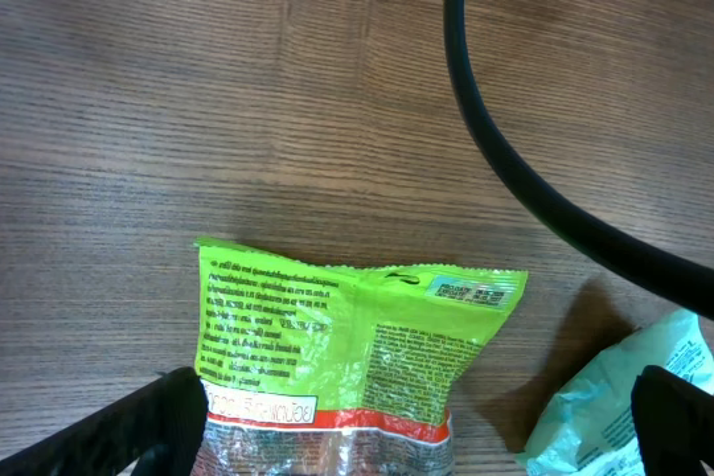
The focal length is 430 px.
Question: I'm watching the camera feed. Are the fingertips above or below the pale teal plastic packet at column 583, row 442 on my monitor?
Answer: Above

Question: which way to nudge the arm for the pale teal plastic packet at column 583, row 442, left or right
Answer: right

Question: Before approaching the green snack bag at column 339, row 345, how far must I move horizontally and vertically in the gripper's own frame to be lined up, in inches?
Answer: left 1.3; down 1.8

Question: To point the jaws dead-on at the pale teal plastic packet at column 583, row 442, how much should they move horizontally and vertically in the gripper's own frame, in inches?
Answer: right 3.2; down 4.4

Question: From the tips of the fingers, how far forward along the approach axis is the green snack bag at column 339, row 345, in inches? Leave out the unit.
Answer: 2.8

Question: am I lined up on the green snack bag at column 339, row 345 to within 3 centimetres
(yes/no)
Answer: No

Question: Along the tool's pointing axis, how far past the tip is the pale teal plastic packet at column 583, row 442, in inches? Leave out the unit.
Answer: 3.0

